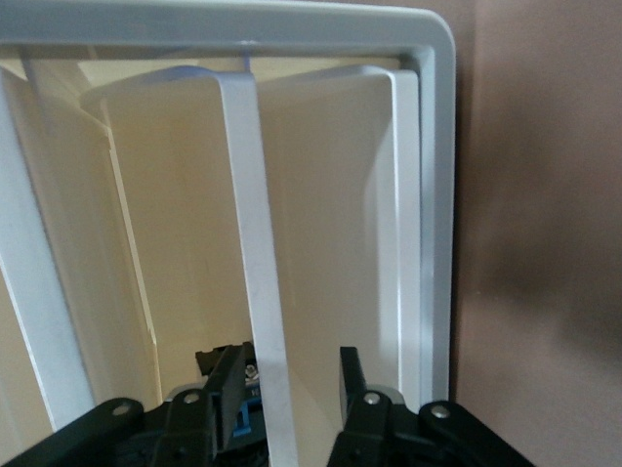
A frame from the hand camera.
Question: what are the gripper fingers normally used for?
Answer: They're used to grasp and hold objects.

Question: is the point @ 257,253 closer than 9 centimeters to the camera
(Y/N)
Answer: N.

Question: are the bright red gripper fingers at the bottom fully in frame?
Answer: The gripper fingers are black, not red, and they're cut off by the bottom edge.

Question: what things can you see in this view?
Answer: A pale plastic unit with dividers and a grey rim, a brownish surface beside it, and black gripper fingers with a bit of blue near one.

